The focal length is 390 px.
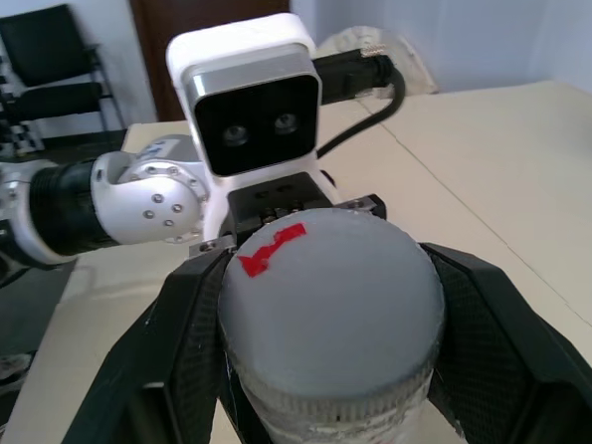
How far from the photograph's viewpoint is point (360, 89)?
149mm

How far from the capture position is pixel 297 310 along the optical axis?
0.078 meters

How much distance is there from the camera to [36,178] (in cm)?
22.2

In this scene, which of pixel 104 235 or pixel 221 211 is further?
pixel 104 235

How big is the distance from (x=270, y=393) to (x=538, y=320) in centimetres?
4.8

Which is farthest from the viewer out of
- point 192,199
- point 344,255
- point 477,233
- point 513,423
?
point 477,233

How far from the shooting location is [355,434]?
72 mm

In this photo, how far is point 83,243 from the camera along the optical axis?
0.228 metres

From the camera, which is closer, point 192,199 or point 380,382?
point 380,382

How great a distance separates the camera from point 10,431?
238 millimetres

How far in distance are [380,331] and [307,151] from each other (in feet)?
0.302

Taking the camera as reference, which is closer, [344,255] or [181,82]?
[344,255]

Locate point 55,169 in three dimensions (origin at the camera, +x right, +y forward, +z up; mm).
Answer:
(-142, 227, 31)

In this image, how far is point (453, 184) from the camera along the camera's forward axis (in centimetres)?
45.5

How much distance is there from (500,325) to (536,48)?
3.072 feet

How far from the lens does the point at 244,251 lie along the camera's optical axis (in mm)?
89

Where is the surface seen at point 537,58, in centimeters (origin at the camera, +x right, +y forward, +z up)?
(49.5, 79.5, 33.5)

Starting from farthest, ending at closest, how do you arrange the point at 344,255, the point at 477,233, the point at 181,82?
1. the point at 477,233
2. the point at 181,82
3. the point at 344,255

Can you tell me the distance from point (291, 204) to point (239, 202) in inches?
0.79

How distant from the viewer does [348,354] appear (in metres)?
0.072

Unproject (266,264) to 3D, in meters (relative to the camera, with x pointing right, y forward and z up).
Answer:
(-0.007, 0.086, -0.009)

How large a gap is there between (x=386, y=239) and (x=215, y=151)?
7.2 centimetres

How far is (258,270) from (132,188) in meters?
0.153
